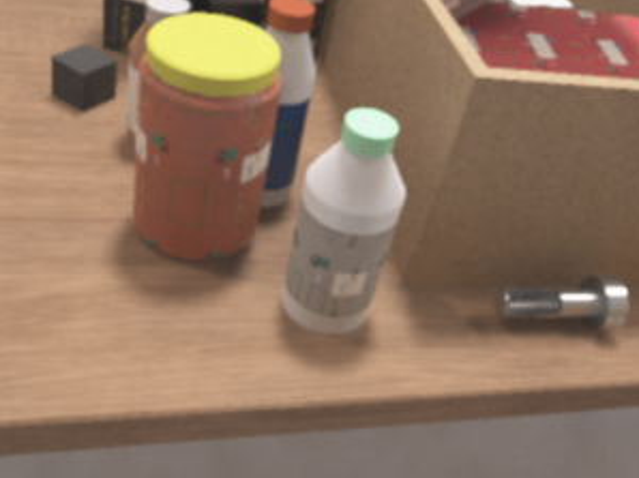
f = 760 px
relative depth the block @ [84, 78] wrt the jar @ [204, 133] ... 6 in
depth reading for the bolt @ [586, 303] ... 20 in
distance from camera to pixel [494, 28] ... 28 in
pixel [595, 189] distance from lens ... 20 in
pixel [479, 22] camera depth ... 28 in
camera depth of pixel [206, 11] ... 28 in
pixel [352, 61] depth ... 26 in
